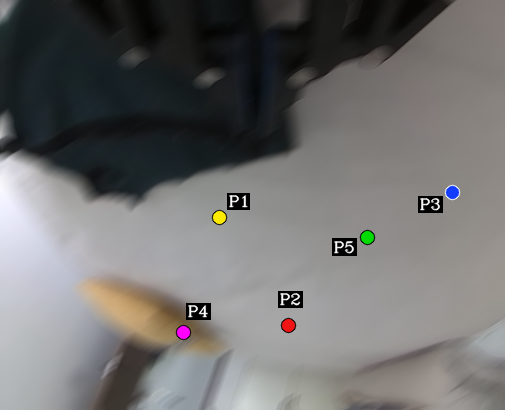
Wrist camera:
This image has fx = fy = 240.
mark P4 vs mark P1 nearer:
Mark P1.
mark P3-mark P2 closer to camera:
Mark P3.
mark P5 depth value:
27.0 centimeters.
